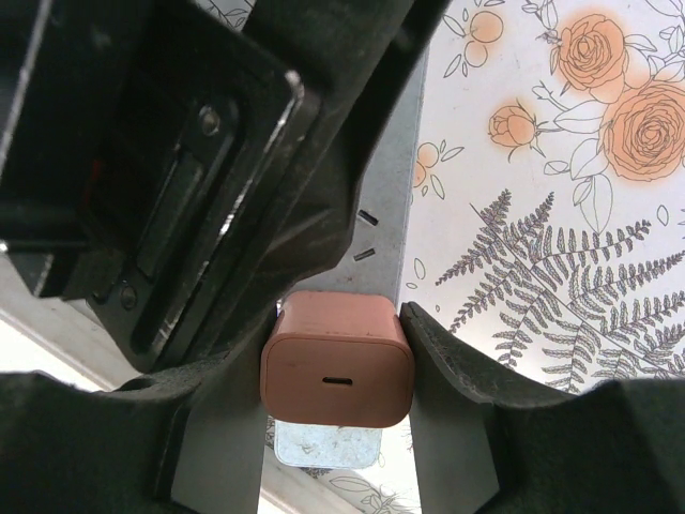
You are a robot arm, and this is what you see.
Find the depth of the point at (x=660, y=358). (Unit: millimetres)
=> 196 mm.
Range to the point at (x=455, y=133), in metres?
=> 0.169 m.
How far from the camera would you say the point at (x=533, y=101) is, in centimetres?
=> 16.7 cm.
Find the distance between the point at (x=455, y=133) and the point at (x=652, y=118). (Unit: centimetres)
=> 8.0 cm.
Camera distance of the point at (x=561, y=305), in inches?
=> 7.4 in.
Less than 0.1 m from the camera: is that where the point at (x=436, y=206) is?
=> No.
